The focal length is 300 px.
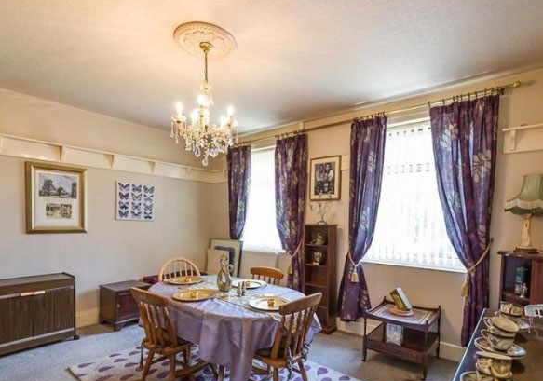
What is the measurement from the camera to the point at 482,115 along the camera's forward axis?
8.47 feet

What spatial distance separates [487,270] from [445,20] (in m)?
2.01

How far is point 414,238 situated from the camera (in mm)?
2987

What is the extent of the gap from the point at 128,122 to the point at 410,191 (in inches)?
145

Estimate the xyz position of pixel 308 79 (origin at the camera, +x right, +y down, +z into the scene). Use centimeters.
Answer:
(35, -98, 282)

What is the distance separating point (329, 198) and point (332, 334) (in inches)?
63.6

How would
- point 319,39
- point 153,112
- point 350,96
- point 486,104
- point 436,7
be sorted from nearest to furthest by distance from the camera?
point 436,7 < point 319,39 < point 486,104 < point 350,96 < point 153,112

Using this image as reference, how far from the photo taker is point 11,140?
10.9 ft

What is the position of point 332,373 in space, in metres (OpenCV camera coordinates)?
(0.53, 1.60, 2.40)

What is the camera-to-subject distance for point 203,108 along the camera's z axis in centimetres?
238

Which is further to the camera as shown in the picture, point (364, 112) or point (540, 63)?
point (364, 112)

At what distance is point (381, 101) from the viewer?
128 inches

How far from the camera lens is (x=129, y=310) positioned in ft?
11.7

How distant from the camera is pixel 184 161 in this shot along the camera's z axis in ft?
16.0

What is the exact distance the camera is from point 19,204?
10.9 feet

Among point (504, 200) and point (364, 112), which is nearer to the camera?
point (504, 200)

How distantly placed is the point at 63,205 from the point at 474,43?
4267mm

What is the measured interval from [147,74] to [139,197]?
1952 millimetres

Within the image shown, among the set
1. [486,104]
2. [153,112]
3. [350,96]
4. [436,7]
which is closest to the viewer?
[436,7]

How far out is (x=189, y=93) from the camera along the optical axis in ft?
10.5

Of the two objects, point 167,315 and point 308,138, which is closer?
point 167,315

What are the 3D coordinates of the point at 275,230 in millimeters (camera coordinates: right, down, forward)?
(74, 617, 4329)

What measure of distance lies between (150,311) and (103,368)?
102cm
